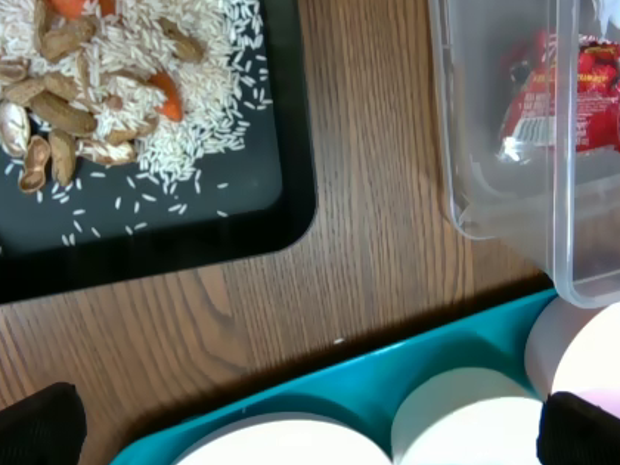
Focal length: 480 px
Work out how far the red wrapper near (x=607, y=99) is from the spot at (x=579, y=189). Give it in centimeters.
Answer: 6.6
Find the depth of the red wrapper near (x=607, y=99). Give it in centimeters.
Answer: 27.5
How far back from the lens is the black tray near (x=135, y=254) (centimeters)?
Answer: 24.8
What's the as-the-crow-flies distance from the black tray near (x=135, y=254) to the spot at (x=448, y=223) (centimeters)?
Answer: 18.9
Does the gap between the lens and the spot at (x=108, y=245) exceed 60 cm?
Answer: no
Which is the closer of the two, the spot at (x=555, y=53) or the spot at (x=236, y=427)?
Answer: spot at (x=555, y=53)
The spot at (x=309, y=152) vs the spot at (x=473, y=98): is the first one nearer the camera?
Answer: yes
